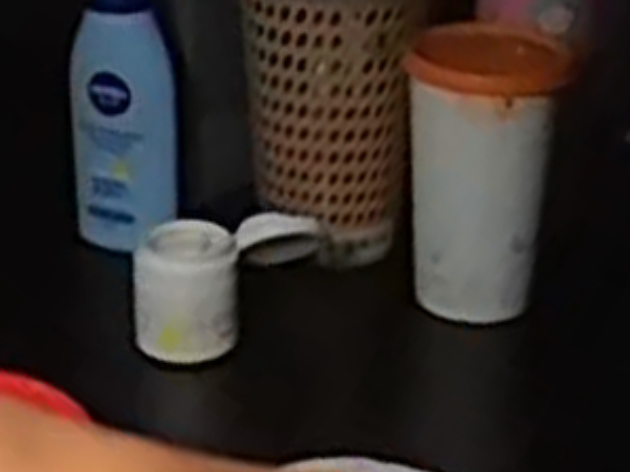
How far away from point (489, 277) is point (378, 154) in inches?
3.35

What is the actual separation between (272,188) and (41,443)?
21.11 inches

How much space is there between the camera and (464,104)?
2.286 feet

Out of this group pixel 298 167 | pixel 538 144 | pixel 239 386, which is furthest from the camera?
pixel 239 386

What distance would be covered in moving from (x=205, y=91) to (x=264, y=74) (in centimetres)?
7.5

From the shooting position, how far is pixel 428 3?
745mm

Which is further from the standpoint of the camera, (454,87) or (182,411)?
(182,411)

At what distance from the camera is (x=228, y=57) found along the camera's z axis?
2.682 ft

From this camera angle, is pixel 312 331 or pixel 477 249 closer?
pixel 477 249

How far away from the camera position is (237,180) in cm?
85.6

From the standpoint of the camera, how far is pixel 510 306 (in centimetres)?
73.8

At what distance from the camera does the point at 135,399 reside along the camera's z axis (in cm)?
93.8

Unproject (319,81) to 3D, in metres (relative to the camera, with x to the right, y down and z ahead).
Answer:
(0.002, -0.072, 0.752)

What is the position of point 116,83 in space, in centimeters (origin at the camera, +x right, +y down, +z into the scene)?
(-9.2, -7.2, 77.3)

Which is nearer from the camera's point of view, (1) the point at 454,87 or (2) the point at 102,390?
(1) the point at 454,87

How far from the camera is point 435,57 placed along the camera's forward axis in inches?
28.63

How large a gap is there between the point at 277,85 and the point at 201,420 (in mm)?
247

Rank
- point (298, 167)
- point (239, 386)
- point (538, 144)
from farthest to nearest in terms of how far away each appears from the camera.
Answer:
point (239, 386) > point (298, 167) > point (538, 144)

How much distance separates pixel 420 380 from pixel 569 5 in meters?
0.206

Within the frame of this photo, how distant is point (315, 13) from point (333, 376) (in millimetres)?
216

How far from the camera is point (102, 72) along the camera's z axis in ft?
2.544

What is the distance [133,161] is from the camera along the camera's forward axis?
78.5 cm

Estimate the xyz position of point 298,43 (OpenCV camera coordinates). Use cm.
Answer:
(-0.7, -8.8, 74.4)
